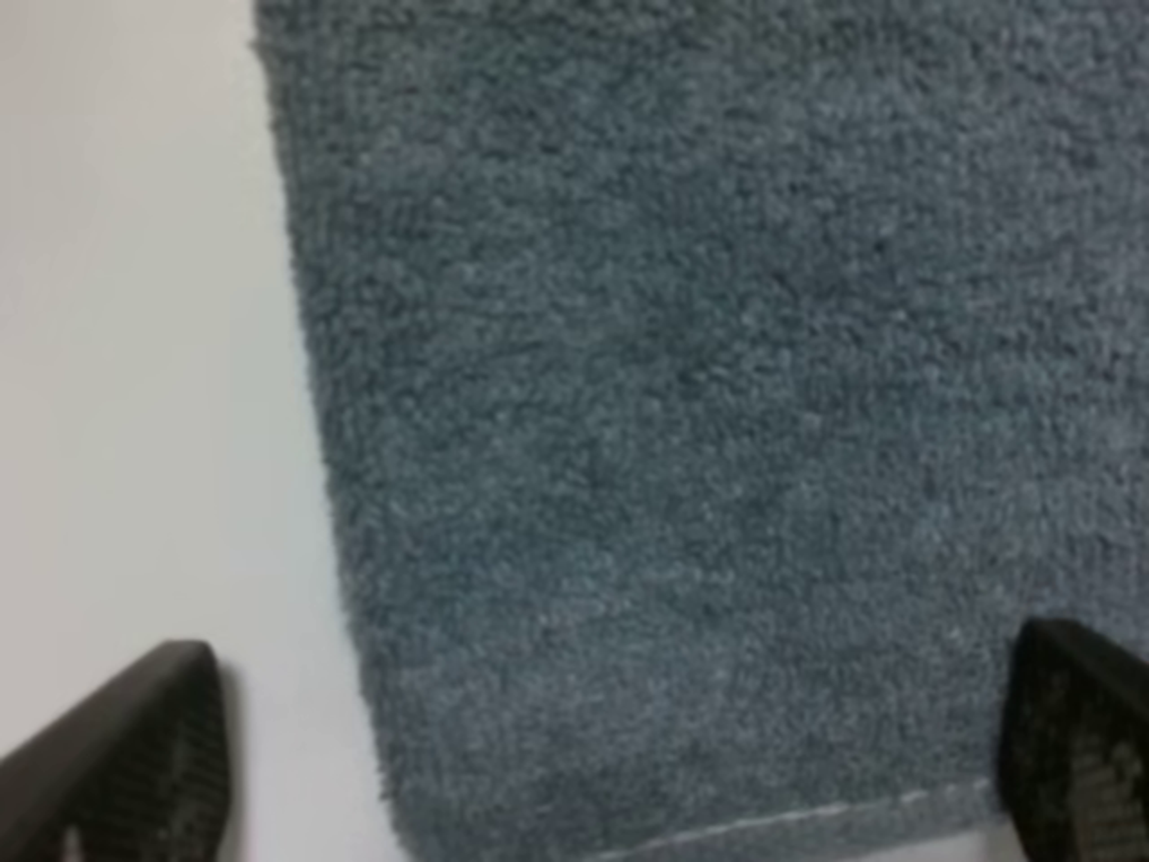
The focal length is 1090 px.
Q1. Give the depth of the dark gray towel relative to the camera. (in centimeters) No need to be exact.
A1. 11 cm, roughly.

